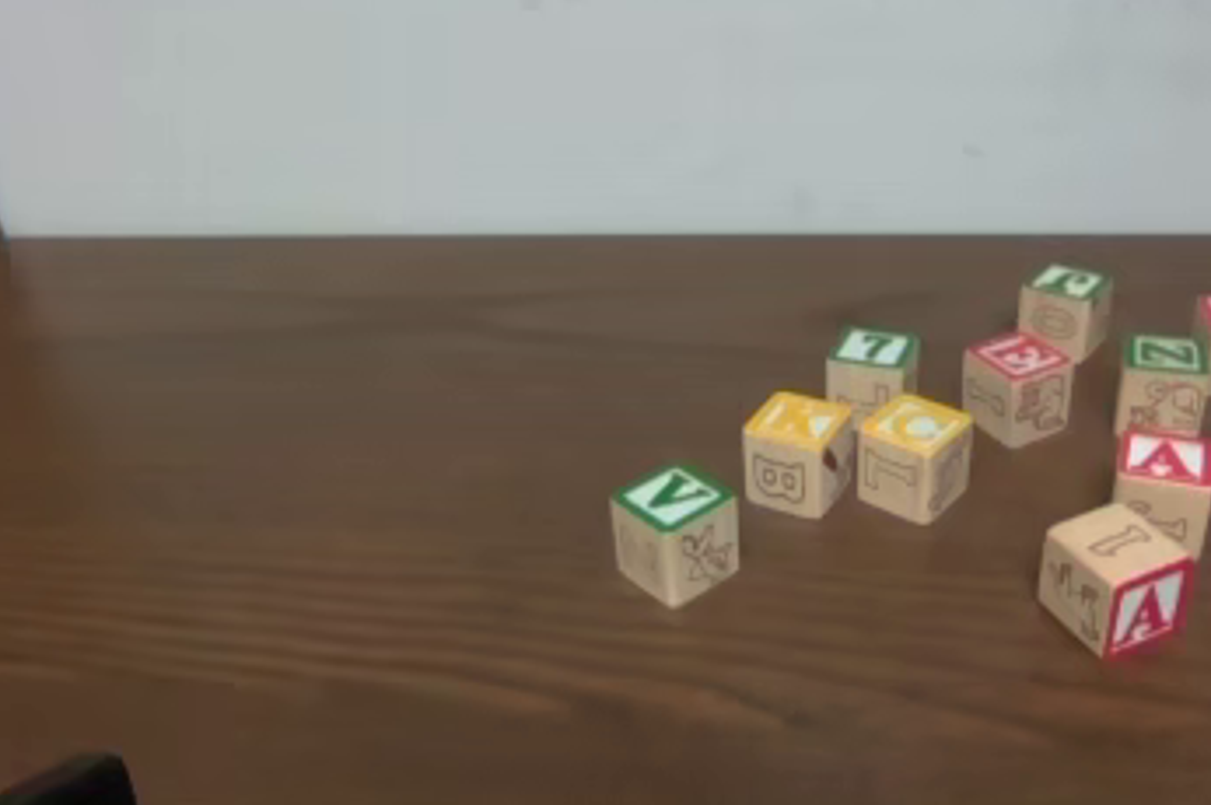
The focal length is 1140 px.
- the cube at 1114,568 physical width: 4.7 centimetres.
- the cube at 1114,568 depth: 32.2 centimetres.
